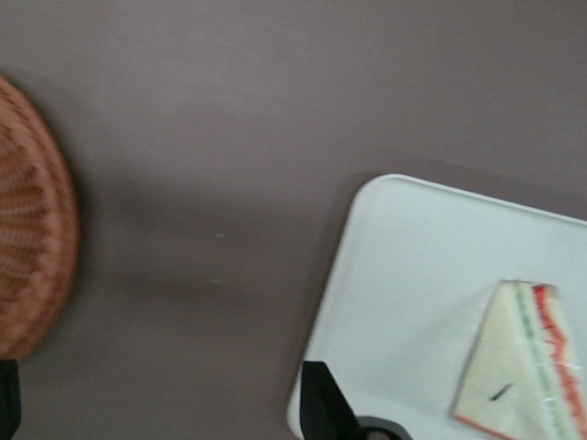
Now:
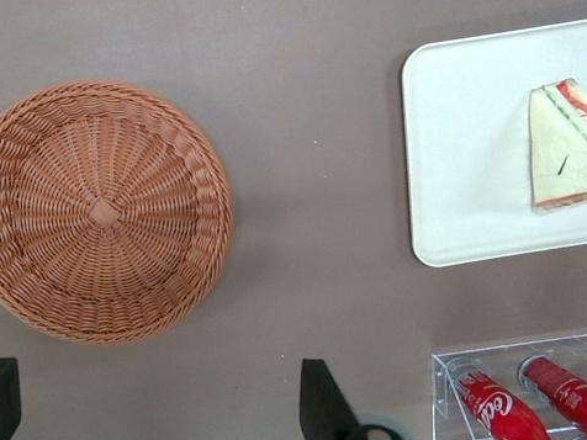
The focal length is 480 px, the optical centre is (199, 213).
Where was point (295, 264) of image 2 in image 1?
[140, 370]
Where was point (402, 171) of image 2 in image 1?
[312, 313]
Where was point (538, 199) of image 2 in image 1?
[459, 410]
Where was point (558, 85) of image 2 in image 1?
[534, 287]
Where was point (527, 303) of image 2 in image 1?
out of view
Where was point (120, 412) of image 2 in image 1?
out of view
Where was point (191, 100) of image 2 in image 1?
[84, 121]
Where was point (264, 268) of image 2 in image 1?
[101, 359]
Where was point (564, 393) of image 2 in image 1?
out of view
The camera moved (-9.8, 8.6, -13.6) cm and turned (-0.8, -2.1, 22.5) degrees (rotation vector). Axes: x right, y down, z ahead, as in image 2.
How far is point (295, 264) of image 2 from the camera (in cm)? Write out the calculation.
Same point in image 1: (140, 370)
Lens distortion: small
With the camera's turn undone = (140, 370) rotated by (0.8, 2.1, -22.5) degrees = (220, 370)
Parallax in y = 370 − 264 = 106 px
Pixels from centre = 370 − 213 = 157 px
Depth = (focal length × move down − pixels from centre × move ahead) / parallax = (480 × 8.6 − 157 × (-13.6)) / 106 = (4128 − (-2135.2)) / 106 = 6263.2 / 106 = 59.1 cm
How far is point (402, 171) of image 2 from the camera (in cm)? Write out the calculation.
Same point in image 1: (312, 313)
Lens distortion: small
With the camera's turn undone = (312, 313) rotated by (0.8, 2.1, -22.5) degrees = (359, 253)
Parallax in y = 253 − 171 = 82 px
Pixels from centre = 253 − 213 = 40 px
Depth = (focal length × move down − pixels from centre × move ahead) / parallax = (480 × 8.6 − 40 × (-13.6)) / 82 = (4128 − (-544)) / 82 = 4672 / 82 = 57.0 cm
